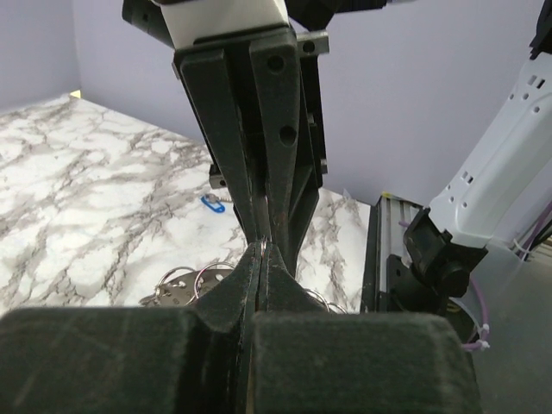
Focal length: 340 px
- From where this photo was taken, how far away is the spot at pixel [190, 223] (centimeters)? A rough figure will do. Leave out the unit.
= 51
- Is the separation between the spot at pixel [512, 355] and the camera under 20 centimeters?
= No
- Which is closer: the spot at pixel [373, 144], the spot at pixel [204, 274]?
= spot at pixel [204, 274]
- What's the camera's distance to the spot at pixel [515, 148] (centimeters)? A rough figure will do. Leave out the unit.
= 32
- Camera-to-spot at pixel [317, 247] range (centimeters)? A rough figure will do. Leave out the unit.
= 55
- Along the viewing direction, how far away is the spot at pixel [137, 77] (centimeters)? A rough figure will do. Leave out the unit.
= 74
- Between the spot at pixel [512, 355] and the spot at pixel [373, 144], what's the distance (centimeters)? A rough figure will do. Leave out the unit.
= 42
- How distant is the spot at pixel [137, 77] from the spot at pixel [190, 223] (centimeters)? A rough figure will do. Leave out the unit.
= 43
